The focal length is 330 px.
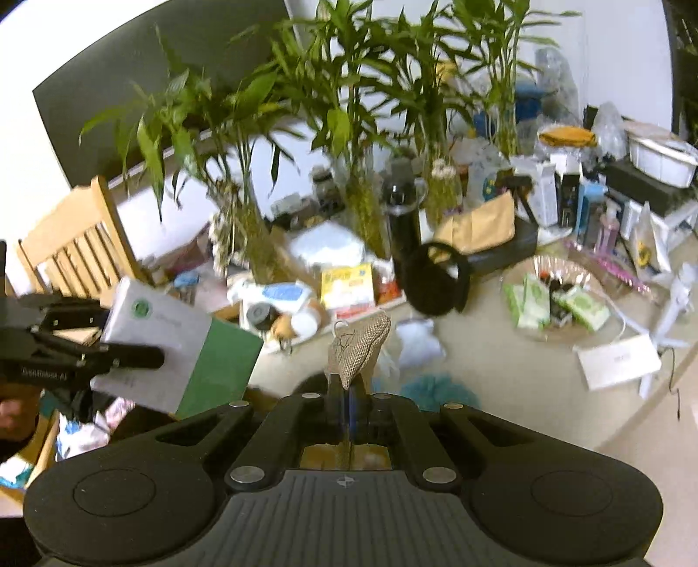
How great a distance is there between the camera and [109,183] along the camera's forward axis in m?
0.846

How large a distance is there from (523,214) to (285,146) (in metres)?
0.794

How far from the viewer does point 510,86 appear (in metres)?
0.591

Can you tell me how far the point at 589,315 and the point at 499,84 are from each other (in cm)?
57.0

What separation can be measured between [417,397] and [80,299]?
0.382 meters

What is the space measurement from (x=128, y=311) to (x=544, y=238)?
797 millimetres

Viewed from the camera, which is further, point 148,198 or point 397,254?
point 148,198

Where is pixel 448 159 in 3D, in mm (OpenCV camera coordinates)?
(197, -270, 556)

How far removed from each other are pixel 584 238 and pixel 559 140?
1.000ft

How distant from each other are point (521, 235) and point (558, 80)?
96.8 cm

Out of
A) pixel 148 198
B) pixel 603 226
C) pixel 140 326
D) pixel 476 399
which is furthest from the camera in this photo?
pixel 148 198

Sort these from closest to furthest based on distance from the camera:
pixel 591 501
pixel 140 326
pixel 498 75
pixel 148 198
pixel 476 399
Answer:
pixel 591 501
pixel 140 326
pixel 476 399
pixel 498 75
pixel 148 198

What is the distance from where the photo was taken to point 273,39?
430 mm

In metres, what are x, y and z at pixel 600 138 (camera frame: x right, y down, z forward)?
(0.742, -0.476, 0.634)

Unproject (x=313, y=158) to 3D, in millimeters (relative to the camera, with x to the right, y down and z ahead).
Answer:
(-107, -500, 1054)

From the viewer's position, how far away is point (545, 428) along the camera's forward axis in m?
0.379

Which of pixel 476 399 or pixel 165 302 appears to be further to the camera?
pixel 476 399

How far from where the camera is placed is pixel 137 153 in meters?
0.852

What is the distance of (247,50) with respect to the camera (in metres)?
0.750

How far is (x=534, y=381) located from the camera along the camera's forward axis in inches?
17.27

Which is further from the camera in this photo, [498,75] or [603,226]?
[498,75]

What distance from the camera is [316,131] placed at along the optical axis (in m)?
0.566

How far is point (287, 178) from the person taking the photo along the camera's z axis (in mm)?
1083
